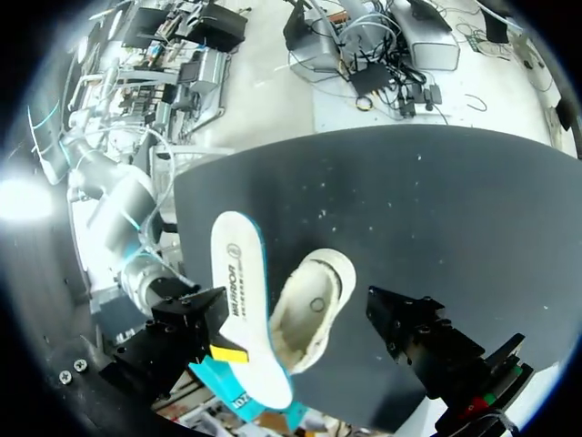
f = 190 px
Find the depth of the surface at (x=323, y=216). Answer in inches.

Roughly 9.9 inches from the viewpoint.

Compute the depth of the surface at (x=192, y=350) in camera coordinates. Answer in inches.

The surface at (x=192, y=350) sits about 2.4 inches away.

I'm wondering how far the surface at (x=314, y=82) is from the surface at (x=192, y=350). Answer in inches.

Straight line: 44.6 inches.

What distance is the surface at (x=349, y=205) from the camera at (inches)?

Its depth is about 8.9 inches.

Depth to the surface at (x=314, y=82), please. Answer in inches.

It's roughly 32.5 inches from the lens.

Okay, how far behind the surface at (x=432, y=172) does the surface at (x=205, y=98) sit (inches)?

Roughly 50.3 inches farther from the camera.

Find the distance between the surface at (x=161, y=291) and the camera. Answer in inches.

Estimated at 8.0 inches.

